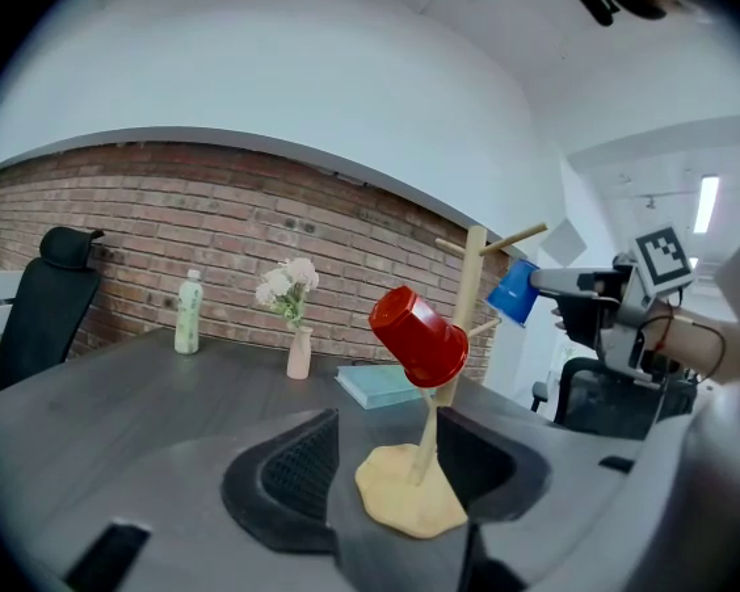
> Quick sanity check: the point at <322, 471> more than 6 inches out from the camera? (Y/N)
N
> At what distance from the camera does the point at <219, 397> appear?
Approx. 11.8 inches
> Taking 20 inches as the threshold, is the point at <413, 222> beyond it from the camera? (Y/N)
Y
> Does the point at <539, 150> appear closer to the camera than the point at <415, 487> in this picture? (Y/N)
N
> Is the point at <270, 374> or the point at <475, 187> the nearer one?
The point at <270, 374>
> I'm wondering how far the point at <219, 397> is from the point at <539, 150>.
Approx. 71.8 inches
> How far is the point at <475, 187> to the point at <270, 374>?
Approx. 40.6 inches
